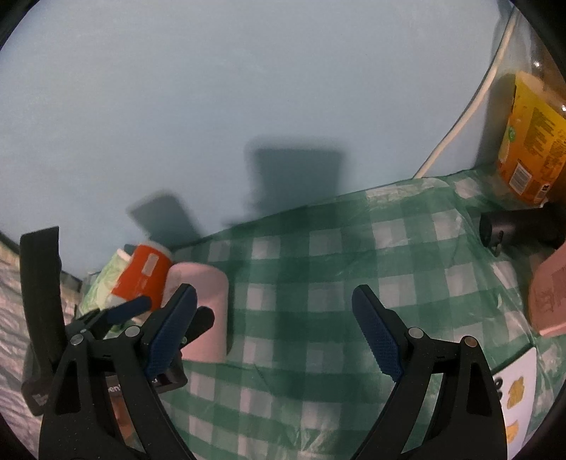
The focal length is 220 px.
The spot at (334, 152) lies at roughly 0.189 meters from the camera.
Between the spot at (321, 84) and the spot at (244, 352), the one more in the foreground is the spot at (321, 84).
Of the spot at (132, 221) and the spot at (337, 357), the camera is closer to the spot at (337, 357).
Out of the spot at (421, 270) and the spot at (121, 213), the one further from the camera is the spot at (121, 213).
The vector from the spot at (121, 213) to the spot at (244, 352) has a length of 0.239 meters.
